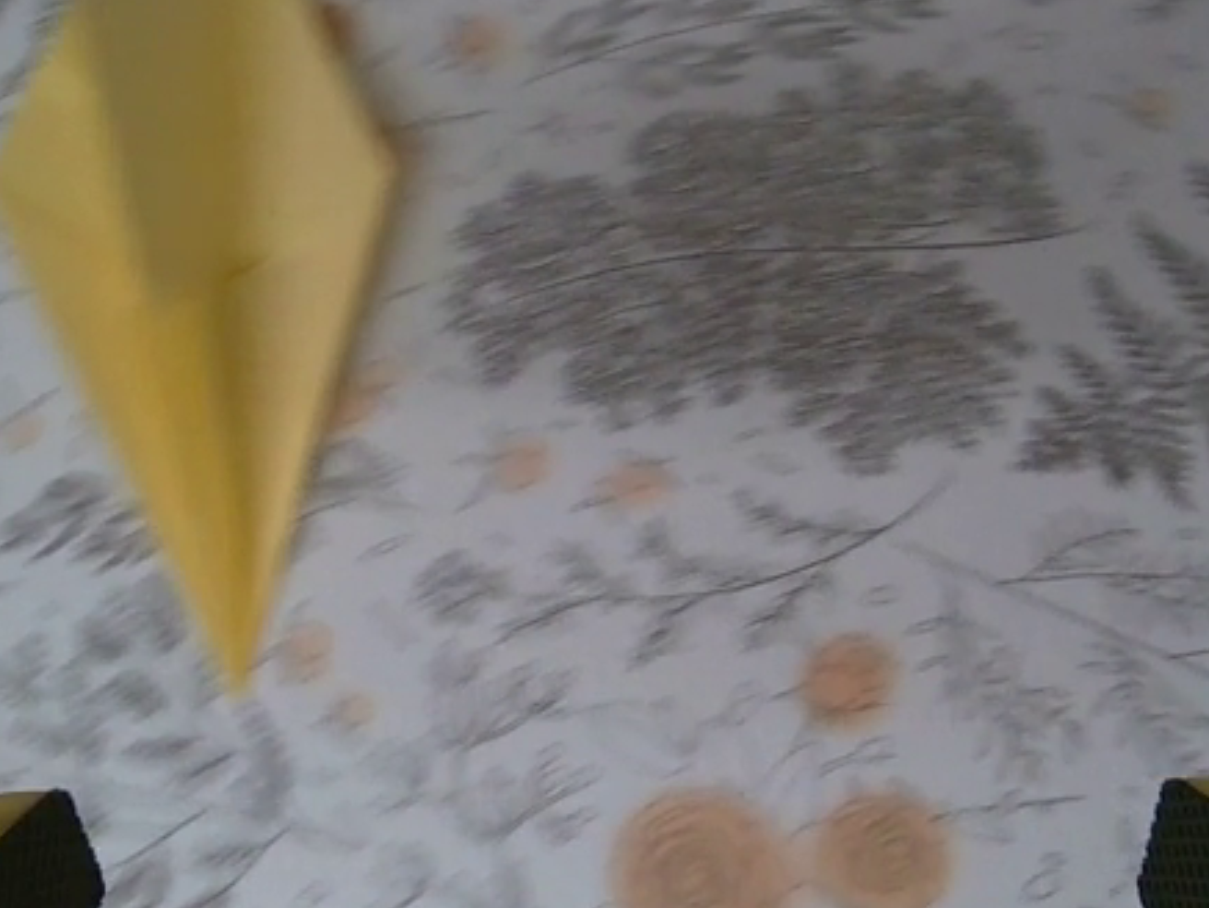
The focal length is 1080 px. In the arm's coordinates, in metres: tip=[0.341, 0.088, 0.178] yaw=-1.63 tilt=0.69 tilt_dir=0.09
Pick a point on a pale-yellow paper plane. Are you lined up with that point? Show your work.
Pale-yellow paper plane: at (192, 175)
Spot straight below the gripper: (697, 749)
Offset right in the picture: about -0.118 m
Offset up in the picture: about 0.137 m
Picture right, in the arm's axes = (cos(yaw), sin(yaw)) = (cos(-1.63), sin(-1.63)) = (-0.059, -0.998)
Picture up, in the arm's axes = (-sin(yaw), cos(yaw)) = (0.998, -0.059)
Move = offset right * picture right + offset up * picture up = -0.118 * (-0.059, -0.998) + 0.137 * (0.998, -0.059) = (0.144, 0.110) m
Goal = tip + move = (0.341, 0.088) + (0.144, 0.110) = (0.485, 0.198) m
Distance to move = sqrt(0.144^2 + 0.110^2) = 0.181 m
Lined up (within 0.02 m)? 0.181 >= 0.02, so no
